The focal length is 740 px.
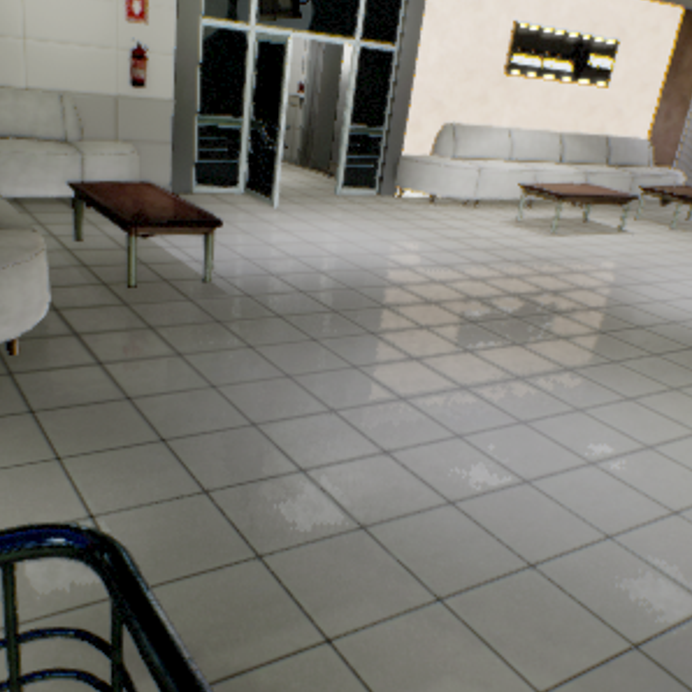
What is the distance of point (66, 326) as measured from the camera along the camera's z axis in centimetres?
483

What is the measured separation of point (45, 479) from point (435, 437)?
199 cm

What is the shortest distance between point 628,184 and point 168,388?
36.4 feet

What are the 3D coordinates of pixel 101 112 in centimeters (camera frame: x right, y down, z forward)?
(-287, -269, 870)

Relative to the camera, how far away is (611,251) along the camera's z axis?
9513 millimetres

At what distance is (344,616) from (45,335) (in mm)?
2972

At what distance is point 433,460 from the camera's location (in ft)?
12.4

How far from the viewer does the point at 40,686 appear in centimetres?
213

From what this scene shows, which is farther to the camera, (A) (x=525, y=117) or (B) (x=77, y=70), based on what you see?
(A) (x=525, y=117)

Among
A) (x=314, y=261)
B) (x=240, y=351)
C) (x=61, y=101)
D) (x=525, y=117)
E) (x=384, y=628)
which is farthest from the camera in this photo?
(x=525, y=117)

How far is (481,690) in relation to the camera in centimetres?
236

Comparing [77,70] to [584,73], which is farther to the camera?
[584,73]

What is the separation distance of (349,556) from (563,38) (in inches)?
450

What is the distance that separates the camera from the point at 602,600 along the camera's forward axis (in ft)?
9.48

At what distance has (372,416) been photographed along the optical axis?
13.7 ft

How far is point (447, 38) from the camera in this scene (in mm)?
11029

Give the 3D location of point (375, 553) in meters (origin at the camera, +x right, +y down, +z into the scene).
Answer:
(0.11, 0.85, 2.97)

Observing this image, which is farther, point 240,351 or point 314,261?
point 314,261

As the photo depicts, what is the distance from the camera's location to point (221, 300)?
5740 mm

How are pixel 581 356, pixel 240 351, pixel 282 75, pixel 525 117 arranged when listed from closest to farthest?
pixel 240 351
pixel 581 356
pixel 282 75
pixel 525 117

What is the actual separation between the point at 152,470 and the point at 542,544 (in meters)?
1.76

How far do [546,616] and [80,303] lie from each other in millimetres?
3899

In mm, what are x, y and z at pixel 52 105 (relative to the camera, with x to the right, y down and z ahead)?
(-3231, -2609, 8170)
